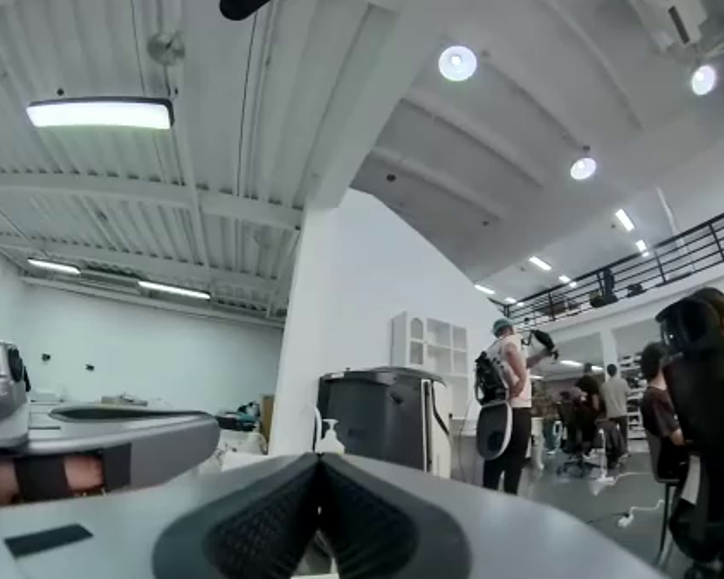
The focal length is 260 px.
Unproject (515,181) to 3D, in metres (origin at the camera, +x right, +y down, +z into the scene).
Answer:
(3.755, -2.677, 5.906)

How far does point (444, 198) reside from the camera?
6.556 metres

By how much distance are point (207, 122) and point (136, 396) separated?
4.499 m

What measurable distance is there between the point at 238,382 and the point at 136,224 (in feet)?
10.198

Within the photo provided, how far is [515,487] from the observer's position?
162.4 centimetres

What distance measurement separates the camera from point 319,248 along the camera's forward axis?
1904 mm

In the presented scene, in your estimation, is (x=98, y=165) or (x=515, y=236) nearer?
(x=98, y=165)

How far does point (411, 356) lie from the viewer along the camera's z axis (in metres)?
2.770

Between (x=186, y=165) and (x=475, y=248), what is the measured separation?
25.400ft

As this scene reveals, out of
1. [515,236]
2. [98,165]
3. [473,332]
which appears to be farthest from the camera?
[515,236]

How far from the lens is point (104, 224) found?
2.298m

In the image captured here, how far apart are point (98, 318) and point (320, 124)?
16.646 ft

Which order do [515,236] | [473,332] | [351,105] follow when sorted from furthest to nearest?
[515,236], [473,332], [351,105]

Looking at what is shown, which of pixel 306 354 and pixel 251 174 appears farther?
pixel 251 174

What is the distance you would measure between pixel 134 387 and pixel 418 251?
5244mm

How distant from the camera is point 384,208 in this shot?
12.233 ft

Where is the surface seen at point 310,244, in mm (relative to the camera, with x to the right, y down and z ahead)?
(-373, -335, 1884)

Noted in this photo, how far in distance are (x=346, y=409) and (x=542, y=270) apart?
7973 mm

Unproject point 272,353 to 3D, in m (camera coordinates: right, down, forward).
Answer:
(-1.682, 1.197, 4.594)

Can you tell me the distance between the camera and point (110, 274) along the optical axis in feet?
10.846

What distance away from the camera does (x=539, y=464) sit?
10.464ft

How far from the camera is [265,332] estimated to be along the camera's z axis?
4.664 m

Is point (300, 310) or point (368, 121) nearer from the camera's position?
point (368, 121)
